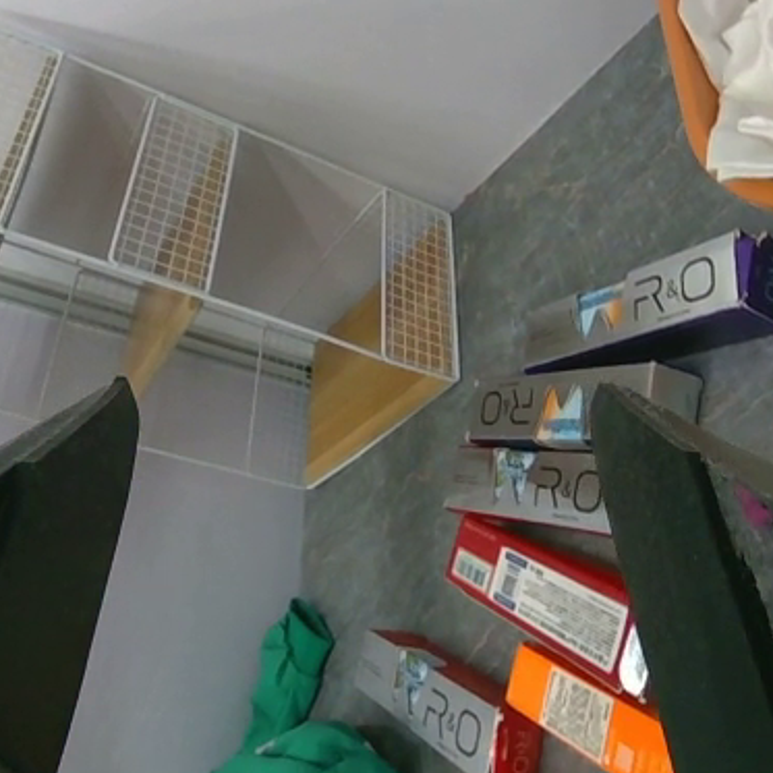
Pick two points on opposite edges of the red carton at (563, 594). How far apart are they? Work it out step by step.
True size ≈ 5.8 cm
Edge pixels: (535, 637), (586, 561)
Size in the image = sqrt((586 - 535)^2 + (637 - 561)^2) = 92 px
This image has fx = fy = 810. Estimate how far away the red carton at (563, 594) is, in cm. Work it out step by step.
Distance = focal length * true size / size in the image = 810 * 5.8 / 92 = 51.1 cm
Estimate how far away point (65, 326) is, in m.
0.97
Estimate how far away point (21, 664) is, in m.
0.10
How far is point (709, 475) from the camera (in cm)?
10.0
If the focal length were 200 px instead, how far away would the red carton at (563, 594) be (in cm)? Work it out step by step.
Distance = focal length * true size / size in the image = 200 * 5.8 / 92 = 12.6 cm
